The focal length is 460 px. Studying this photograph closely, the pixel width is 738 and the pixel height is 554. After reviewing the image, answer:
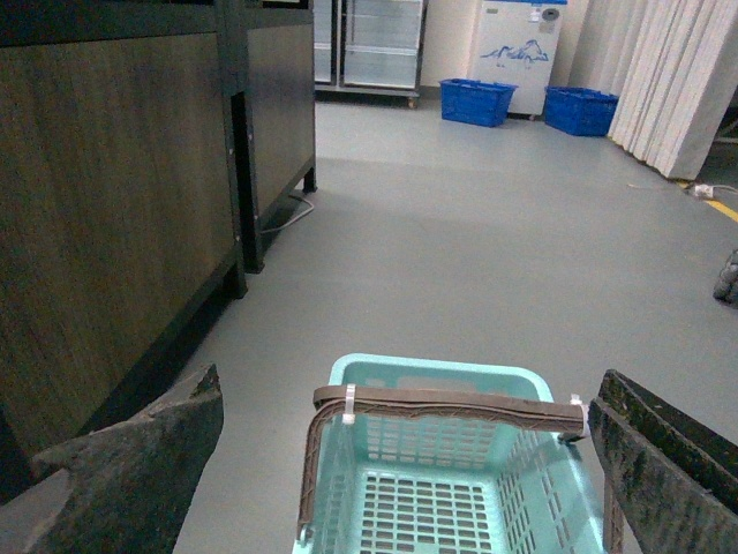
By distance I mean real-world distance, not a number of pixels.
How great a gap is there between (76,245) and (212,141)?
408 millimetres

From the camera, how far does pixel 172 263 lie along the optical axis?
0.79 m

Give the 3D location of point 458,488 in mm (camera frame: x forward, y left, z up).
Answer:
(684, -135, -306)

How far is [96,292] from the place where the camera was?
59.5cm

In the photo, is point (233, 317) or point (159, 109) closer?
point (159, 109)

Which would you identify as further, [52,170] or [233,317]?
[233,317]

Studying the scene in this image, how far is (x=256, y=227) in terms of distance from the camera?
1.15 metres

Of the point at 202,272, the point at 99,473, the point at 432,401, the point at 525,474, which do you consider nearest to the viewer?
the point at 99,473

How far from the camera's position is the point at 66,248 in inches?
21.18

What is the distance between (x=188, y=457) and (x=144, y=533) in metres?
0.01

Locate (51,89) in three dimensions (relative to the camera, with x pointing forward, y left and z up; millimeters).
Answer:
(495, 344, 210)

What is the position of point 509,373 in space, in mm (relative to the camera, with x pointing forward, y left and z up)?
(620, -190, -122)

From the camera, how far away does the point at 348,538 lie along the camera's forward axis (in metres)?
0.61

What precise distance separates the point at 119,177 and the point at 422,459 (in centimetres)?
59.6

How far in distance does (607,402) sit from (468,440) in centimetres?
62.1

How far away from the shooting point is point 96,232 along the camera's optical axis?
587 mm

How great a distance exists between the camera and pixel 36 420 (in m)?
0.51

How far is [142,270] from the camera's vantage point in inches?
27.49

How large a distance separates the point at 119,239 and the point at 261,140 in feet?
1.93

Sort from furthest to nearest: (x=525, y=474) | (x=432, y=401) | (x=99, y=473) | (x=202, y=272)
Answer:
(x=202, y=272), (x=525, y=474), (x=432, y=401), (x=99, y=473)

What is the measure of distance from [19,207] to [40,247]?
0.05 meters

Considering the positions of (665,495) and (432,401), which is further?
(432,401)

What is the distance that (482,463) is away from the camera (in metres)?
0.69
